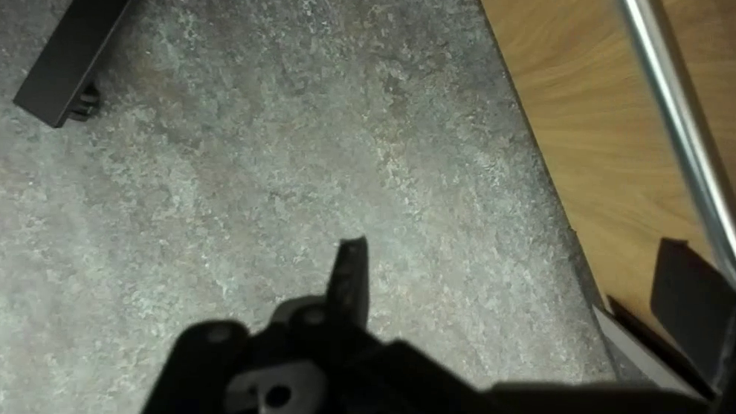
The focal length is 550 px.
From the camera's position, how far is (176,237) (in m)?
0.904

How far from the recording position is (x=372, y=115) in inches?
33.82

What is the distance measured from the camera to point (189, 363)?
0.340ft

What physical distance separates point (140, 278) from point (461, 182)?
0.544 meters

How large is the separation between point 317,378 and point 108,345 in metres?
0.941

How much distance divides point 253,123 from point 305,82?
104mm

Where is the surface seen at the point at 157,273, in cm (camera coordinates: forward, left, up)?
(91.5, 33.9, -10.7)

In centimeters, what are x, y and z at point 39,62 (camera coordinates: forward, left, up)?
(81.0, 46.8, 20.8)

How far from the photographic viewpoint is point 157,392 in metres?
0.097

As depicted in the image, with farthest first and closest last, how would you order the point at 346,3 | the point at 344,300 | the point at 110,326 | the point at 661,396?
1. the point at 110,326
2. the point at 346,3
3. the point at 344,300
4. the point at 661,396

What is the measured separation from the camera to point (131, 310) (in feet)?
3.041

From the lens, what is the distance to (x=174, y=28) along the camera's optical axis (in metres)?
0.856

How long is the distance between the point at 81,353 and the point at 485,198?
2.334ft

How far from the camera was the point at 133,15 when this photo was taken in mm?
856

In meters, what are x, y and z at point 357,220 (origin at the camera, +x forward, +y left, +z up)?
(0.884, 0.015, -0.021)

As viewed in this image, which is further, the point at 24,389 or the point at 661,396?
the point at 24,389

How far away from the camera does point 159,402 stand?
0.094 meters

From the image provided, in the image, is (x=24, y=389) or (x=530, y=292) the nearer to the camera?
(x=530, y=292)

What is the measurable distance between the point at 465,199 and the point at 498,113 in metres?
0.147

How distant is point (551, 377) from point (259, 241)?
53.3 cm

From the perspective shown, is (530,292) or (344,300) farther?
(530,292)

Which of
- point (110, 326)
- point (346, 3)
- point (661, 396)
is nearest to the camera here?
point (661, 396)

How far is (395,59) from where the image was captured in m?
0.845
